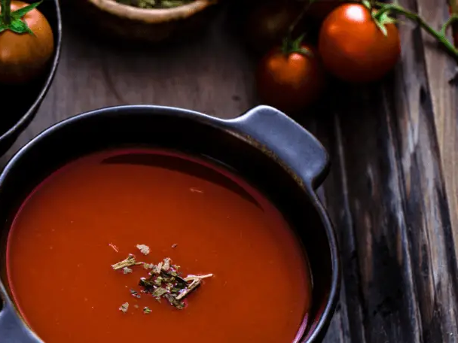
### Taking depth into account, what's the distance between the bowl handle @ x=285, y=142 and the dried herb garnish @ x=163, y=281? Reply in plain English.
The straight-line distance between the bowl handle @ x=285, y=142 and the dried herb garnish @ x=163, y=281 is 0.069 meters.

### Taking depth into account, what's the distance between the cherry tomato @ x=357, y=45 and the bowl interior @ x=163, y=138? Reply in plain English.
The straight-line distance between the cherry tomato @ x=357, y=45 and the bowl interior @ x=163, y=138 is 0.096 meters.

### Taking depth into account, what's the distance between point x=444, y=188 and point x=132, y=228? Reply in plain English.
The straight-line distance between point x=444, y=188 and point x=132, y=228 is 0.123 meters.

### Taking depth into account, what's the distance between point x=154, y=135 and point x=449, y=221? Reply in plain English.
The straight-line distance between point x=154, y=135 and point x=449, y=221 is 0.116 meters.

